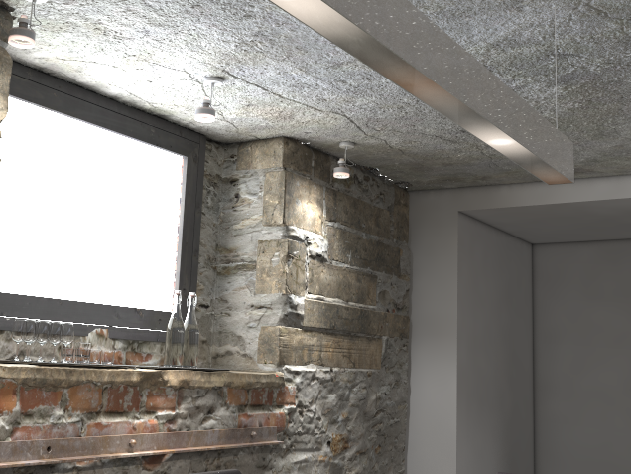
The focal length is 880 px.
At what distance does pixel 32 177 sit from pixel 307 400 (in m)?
1.64

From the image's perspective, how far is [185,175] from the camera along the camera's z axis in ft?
13.0

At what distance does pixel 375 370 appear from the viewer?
15.4 feet

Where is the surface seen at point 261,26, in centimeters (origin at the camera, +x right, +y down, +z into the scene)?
(-17, -66, 275)

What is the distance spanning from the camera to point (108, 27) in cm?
279

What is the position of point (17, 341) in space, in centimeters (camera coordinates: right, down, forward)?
(-97, 34, 284)

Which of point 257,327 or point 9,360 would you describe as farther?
point 257,327

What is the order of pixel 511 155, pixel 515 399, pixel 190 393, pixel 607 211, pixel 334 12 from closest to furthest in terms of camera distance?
pixel 334 12 < pixel 511 155 < pixel 190 393 < pixel 607 211 < pixel 515 399

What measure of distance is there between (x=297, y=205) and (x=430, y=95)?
241 centimetres

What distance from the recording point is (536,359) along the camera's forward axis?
239 inches

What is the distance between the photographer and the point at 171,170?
392cm

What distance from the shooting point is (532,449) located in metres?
5.97

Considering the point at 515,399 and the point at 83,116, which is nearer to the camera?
the point at 83,116

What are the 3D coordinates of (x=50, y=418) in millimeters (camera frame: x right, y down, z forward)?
(-831, 567, 2752)

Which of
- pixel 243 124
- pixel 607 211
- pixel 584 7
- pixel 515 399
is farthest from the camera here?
pixel 515 399

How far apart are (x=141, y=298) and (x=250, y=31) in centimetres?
142

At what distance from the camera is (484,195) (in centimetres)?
498

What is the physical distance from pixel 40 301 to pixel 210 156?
1.23 metres

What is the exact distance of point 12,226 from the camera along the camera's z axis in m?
3.14

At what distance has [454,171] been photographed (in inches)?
183

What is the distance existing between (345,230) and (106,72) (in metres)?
1.67

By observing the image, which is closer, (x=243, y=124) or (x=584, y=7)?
(x=584, y=7)

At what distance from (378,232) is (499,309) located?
121 cm
